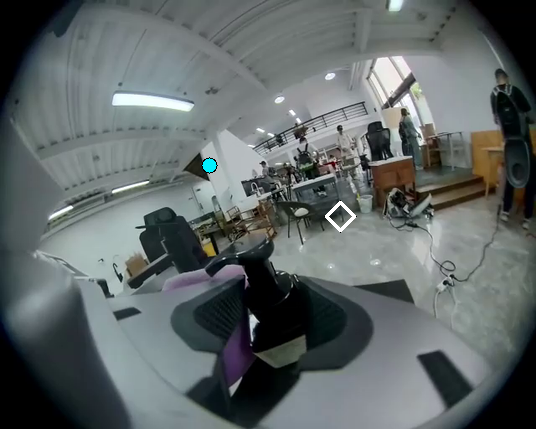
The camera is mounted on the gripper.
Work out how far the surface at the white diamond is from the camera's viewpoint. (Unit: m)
2.12 meters.
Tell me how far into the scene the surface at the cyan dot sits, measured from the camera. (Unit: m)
3.48 meters.
